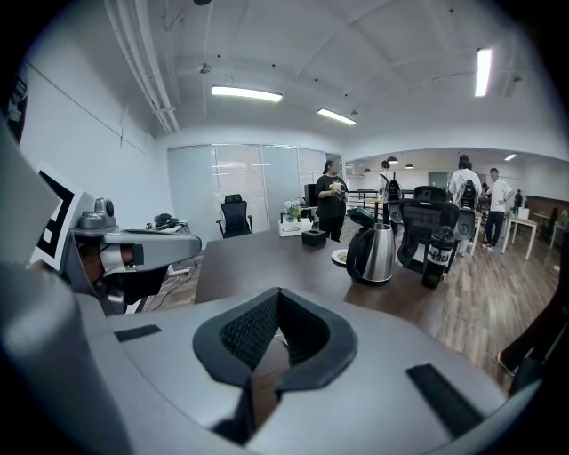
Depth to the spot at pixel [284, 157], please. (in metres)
The depth is 3.41 metres.
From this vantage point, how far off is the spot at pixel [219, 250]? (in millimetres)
837 millimetres from the camera.
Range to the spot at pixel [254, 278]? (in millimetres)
526 millimetres, roughly.
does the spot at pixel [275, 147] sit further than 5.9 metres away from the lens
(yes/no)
no
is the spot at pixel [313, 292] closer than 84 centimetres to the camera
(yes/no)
yes
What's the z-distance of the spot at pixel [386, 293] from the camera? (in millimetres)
About 350 millimetres from the camera.
